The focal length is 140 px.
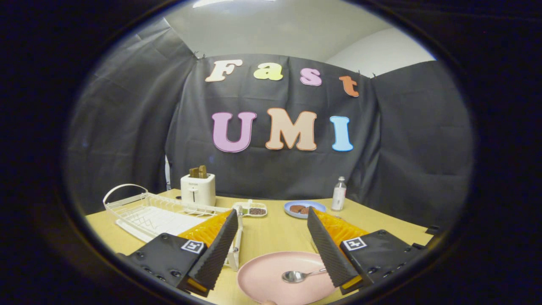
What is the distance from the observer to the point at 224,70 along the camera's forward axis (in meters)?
0.863

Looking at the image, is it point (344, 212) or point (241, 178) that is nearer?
point (344, 212)

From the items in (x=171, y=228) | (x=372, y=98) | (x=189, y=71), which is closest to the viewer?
(x=171, y=228)

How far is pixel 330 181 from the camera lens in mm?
956

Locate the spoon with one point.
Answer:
[298,276]

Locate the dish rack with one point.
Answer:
(156,214)

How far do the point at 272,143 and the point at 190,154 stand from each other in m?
0.577

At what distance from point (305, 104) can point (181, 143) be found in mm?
971

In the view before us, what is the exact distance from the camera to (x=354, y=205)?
66.3 centimetres

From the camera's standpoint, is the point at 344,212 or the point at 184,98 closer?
the point at 344,212

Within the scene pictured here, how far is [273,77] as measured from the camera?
925mm

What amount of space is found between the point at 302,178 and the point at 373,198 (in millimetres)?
711

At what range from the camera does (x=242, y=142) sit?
0.900 m

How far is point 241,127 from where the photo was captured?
89.6cm

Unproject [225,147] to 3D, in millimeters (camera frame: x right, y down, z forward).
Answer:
(-323, -84, 885)

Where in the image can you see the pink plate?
(271,279)

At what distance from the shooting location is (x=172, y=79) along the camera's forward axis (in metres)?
0.676

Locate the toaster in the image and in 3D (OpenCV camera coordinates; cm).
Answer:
[198,189], at (-28.6, 13.7, 46.2)

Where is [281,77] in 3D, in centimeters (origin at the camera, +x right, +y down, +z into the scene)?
(6.4, -73.6, 93.2)

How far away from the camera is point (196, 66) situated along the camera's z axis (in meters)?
0.784

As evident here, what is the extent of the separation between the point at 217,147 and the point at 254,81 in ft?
2.081
